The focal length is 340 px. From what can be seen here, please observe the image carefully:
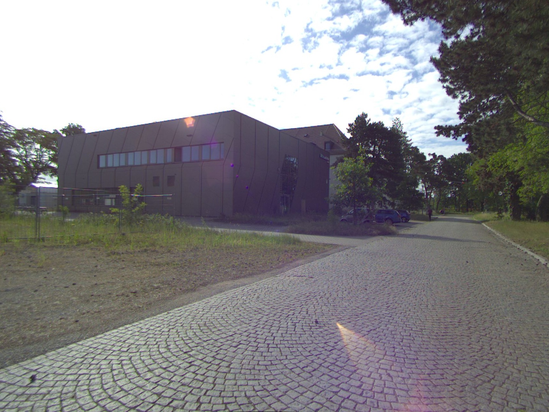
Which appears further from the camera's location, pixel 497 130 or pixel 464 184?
pixel 464 184

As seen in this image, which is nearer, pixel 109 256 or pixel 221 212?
pixel 109 256

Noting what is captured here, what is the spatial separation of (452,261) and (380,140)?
5430 centimetres

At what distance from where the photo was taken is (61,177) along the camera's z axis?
149 feet

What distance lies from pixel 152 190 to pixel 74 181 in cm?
1501

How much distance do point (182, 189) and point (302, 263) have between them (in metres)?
28.5

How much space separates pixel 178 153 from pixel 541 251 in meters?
35.8

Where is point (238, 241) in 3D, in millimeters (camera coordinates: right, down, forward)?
(-1397, 1313, 13079)

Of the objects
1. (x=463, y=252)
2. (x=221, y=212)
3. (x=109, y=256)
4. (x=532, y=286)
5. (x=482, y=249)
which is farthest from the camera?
(x=221, y=212)

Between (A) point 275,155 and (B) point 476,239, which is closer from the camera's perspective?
(B) point 476,239

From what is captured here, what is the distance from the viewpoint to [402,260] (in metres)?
9.57

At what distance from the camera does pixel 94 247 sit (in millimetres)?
10163

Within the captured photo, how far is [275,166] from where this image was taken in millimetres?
39992

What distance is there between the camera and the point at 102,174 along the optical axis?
136ft

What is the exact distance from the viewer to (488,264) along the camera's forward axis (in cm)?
940

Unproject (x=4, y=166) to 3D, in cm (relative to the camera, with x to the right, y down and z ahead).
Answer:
(-6263, -885, 7633)

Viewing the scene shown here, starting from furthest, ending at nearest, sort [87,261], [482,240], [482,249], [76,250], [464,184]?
[464,184] > [482,240] > [482,249] > [76,250] > [87,261]

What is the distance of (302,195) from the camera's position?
47.5 metres

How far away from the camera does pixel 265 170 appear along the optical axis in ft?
124

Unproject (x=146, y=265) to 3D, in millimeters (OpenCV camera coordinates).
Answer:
(-3018, 1356, 7853)

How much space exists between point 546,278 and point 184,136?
32408mm

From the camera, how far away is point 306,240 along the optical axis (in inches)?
554

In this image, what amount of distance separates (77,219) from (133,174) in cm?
1828
